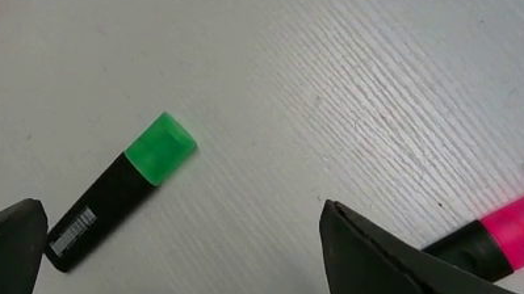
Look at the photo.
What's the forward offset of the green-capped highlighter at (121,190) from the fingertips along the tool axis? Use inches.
3 in

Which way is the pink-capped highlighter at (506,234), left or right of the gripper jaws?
right

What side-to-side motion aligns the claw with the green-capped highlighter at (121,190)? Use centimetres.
left by 4 cm

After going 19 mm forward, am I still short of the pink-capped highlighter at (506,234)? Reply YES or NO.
YES

